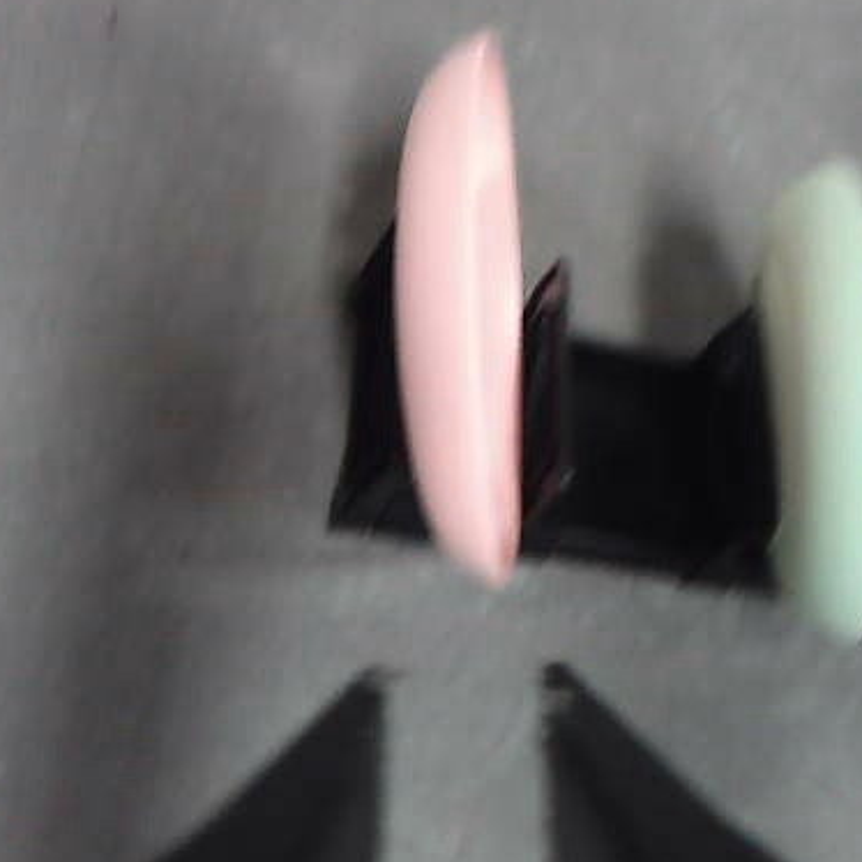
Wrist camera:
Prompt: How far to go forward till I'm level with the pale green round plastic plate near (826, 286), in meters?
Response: 0.263

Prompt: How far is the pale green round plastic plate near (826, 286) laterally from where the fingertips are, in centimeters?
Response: 12.6 to the right

